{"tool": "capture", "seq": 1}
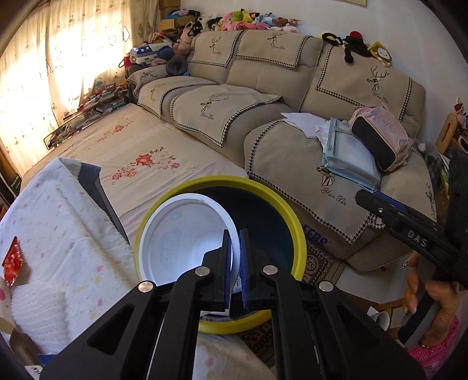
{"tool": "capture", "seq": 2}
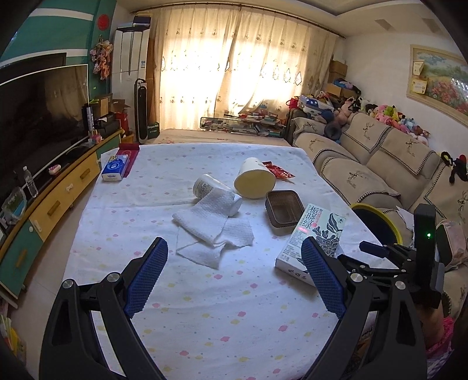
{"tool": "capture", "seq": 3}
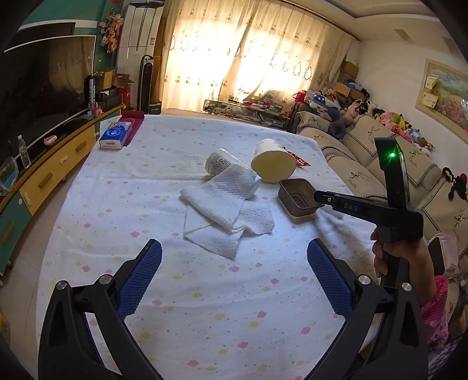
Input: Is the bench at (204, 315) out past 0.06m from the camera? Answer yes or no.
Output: yes
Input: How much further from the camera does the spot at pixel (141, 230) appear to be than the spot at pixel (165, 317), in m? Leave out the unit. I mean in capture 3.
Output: 0.067
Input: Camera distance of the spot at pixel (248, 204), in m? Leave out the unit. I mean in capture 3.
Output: 0.255
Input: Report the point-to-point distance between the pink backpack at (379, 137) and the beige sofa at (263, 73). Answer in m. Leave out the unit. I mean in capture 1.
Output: 0.997
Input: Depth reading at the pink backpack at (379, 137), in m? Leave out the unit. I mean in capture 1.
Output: 0.529
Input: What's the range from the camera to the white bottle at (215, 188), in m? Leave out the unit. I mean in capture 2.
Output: 0.308
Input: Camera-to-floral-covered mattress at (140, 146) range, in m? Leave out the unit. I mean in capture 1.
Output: 1.199
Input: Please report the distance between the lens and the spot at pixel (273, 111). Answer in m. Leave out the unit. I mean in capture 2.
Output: 2.773
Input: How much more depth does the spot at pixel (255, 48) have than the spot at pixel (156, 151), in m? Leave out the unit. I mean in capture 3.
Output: 1.778
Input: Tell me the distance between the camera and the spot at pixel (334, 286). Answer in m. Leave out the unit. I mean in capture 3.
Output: 0.073
